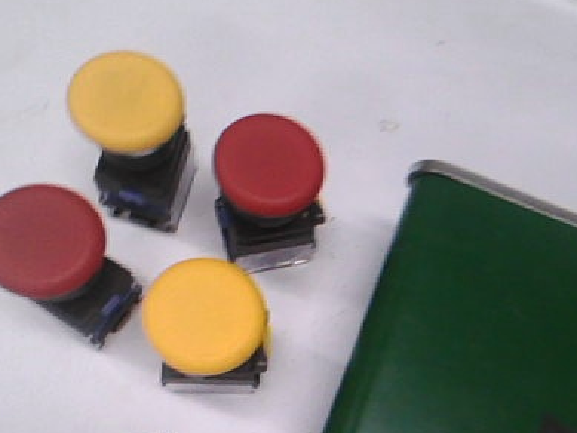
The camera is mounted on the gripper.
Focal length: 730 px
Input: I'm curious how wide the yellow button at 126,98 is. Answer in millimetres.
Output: About 37 mm.
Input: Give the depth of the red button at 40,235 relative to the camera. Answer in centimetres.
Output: Its depth is about 22.9 cm.
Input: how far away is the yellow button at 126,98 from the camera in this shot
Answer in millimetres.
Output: The yellow button at 126,98 sits about 246 mm away.
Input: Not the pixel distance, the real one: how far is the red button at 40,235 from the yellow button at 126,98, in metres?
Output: 0.055 m or so.
